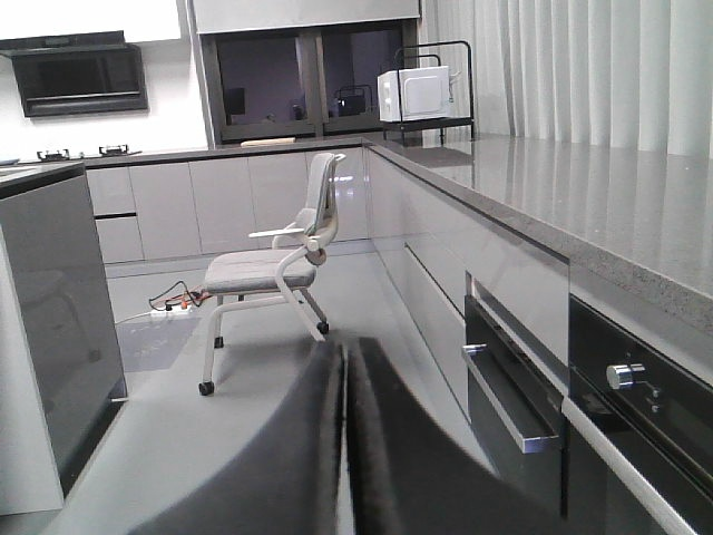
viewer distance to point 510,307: 111.3 centimeters
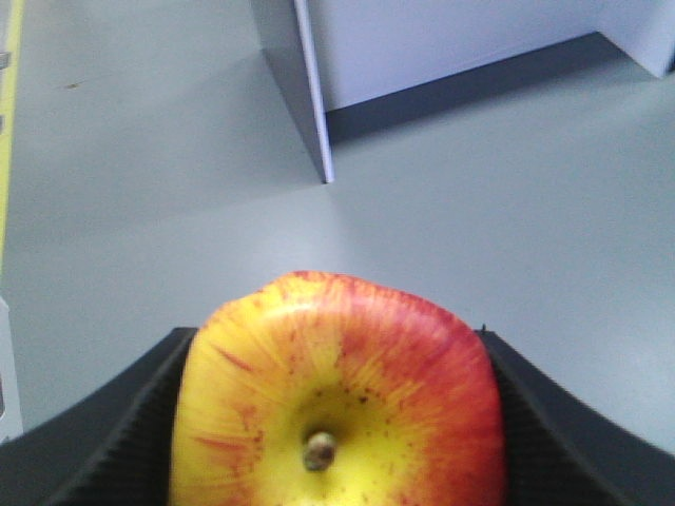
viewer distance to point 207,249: 144.8 centimeters
